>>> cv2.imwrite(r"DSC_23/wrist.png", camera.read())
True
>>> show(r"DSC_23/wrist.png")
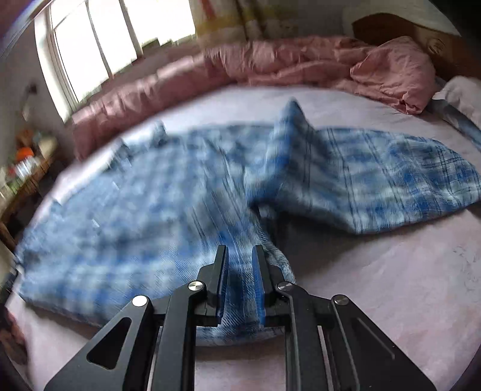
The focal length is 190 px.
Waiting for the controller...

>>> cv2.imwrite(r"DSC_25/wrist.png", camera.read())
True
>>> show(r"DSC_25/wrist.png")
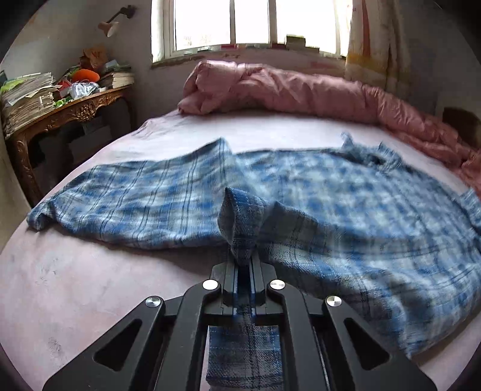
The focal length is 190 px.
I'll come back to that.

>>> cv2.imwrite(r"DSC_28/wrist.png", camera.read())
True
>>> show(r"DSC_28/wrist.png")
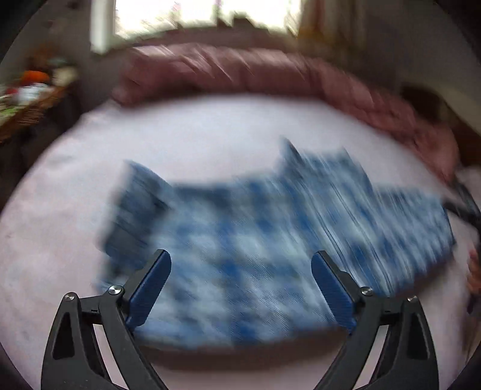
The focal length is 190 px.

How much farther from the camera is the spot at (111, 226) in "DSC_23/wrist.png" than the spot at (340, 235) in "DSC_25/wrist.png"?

52 mm

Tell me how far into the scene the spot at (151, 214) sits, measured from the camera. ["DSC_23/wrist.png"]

228 mm

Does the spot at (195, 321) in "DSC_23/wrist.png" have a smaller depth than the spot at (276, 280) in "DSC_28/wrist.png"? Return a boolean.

True

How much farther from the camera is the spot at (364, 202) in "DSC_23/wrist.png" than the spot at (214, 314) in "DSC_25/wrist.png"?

83 mm

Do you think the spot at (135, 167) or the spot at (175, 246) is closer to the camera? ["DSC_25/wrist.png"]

The spot at (175, 246)

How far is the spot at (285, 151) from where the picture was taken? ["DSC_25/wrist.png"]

359 mm

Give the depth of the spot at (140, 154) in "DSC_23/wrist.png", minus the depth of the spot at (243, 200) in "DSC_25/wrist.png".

283 mm

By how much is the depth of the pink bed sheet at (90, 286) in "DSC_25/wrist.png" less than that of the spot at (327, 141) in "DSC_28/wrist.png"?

286 mm

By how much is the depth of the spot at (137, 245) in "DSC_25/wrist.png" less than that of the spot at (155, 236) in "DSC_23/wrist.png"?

27 mm

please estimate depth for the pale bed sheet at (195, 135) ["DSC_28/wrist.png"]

376 mm

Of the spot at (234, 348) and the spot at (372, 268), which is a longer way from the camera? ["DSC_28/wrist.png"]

The spot at (372, 268)

